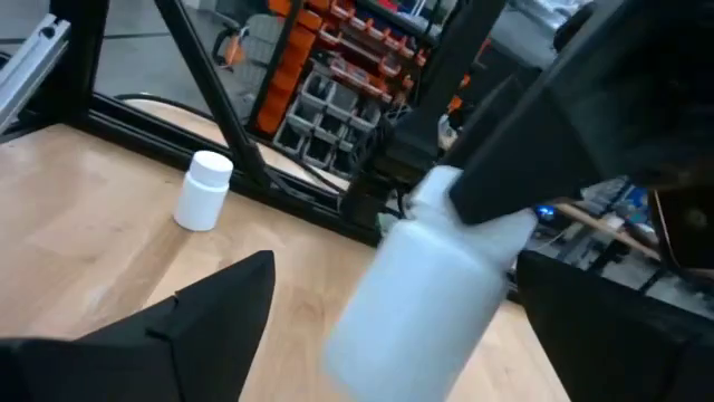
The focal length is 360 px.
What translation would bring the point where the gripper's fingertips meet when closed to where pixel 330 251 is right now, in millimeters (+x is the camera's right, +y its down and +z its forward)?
(-44, 39, 322)

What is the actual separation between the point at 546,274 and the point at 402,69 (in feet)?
6.62

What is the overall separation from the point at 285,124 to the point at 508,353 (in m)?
1.97

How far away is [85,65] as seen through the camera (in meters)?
0.37

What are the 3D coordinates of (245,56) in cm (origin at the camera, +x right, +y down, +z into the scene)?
(-75.4, -98.5, 239.9)

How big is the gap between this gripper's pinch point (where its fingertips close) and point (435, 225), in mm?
21

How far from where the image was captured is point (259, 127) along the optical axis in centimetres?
240.7

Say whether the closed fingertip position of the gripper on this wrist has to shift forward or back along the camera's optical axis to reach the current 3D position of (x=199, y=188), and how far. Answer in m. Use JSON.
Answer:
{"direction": "forward", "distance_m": 0.219}

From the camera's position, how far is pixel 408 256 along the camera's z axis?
9.6cm

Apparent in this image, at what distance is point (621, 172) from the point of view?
8.9 centimetres

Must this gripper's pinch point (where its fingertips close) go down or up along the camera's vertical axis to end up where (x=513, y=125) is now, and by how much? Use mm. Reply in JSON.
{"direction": "up", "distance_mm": 38}

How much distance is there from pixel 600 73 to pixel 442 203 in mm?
50

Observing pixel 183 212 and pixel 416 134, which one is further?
pixel 416 134

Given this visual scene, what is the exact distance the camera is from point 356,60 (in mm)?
2044

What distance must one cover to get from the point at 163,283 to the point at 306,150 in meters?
1.92

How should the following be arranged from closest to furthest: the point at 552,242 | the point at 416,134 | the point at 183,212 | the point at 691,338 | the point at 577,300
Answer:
1. the point at 691,338
2. the point at 577,300
3. the point at 183,212
4. the point at 416,134
5. the point at 552,242

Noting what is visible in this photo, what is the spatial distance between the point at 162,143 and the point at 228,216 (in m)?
0.12

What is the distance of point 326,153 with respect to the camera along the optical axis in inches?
85.43

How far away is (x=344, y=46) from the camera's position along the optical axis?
6.705ft

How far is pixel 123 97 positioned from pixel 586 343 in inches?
23.02

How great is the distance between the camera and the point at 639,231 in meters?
2.51

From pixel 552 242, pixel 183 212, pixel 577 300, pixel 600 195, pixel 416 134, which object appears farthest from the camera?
pixel 552 242

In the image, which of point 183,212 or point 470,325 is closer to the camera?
point 470,325

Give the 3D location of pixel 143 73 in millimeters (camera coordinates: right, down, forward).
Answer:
(-1591, -963, 2635)

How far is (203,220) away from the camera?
346mm

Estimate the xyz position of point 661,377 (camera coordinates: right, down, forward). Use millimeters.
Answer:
(51, 30, 61)

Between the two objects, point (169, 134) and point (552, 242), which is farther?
point (552, 242)
